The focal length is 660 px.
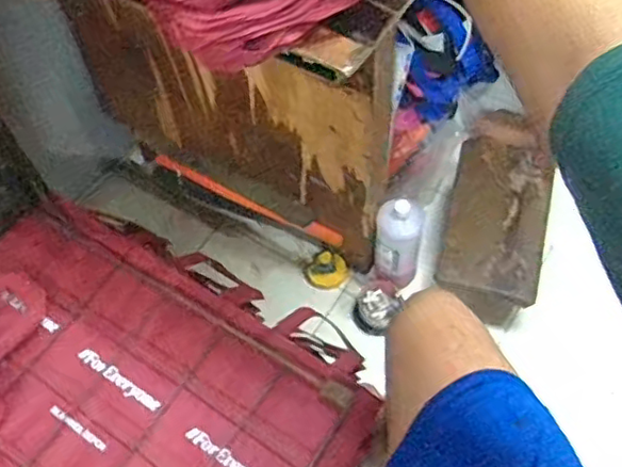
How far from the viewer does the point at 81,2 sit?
109.6cm

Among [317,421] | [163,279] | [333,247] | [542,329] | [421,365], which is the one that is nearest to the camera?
[421,365]

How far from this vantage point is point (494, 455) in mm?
565

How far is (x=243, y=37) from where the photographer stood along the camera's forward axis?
1.692 ft

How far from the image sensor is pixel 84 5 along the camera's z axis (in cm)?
109.4

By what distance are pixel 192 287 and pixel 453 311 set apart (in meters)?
0.436

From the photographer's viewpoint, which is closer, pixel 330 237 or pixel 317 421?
pixel 317 421

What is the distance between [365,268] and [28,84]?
768 mm

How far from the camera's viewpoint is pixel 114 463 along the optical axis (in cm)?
87.0

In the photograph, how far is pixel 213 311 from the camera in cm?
96.2

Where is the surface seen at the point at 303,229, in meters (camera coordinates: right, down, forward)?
(-0.016, -0.007, 1.300)

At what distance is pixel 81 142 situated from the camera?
144.5 cm

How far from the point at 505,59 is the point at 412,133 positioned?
942mm

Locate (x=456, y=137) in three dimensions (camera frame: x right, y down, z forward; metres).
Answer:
(0.307, -0.204, 1.388)

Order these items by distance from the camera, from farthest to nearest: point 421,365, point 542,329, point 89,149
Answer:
point 89,149 > point 542,329 > point 421,365

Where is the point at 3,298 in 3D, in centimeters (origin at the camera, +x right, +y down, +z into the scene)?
(-46.7, 9.8, 99.8)

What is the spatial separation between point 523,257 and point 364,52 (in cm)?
73.7

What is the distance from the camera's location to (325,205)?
3.826 feet

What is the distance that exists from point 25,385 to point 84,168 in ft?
2.240

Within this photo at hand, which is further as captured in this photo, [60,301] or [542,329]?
[542,329]

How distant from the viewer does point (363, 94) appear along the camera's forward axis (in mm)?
851

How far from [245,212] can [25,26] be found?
1.767 feet
